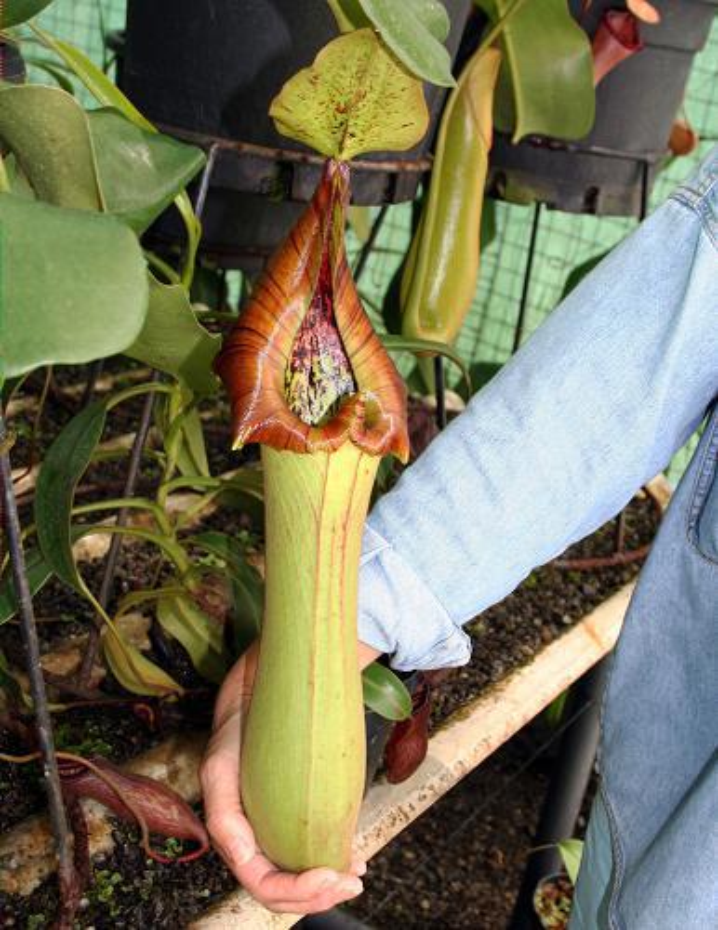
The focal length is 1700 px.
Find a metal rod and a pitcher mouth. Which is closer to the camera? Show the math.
Metal rod: at (119, 536), depth ≈ 130.9 cm
Pitcher mouth: at (315, 346), depth ≈ 100.2 cm
Depths: 100.2 < 130.9
Answer: pitcher mouth
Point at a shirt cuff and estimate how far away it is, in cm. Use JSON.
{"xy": [404, 612], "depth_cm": 113.7}
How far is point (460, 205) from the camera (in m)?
1.515
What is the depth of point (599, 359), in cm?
111.6
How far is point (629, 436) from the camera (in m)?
1.119
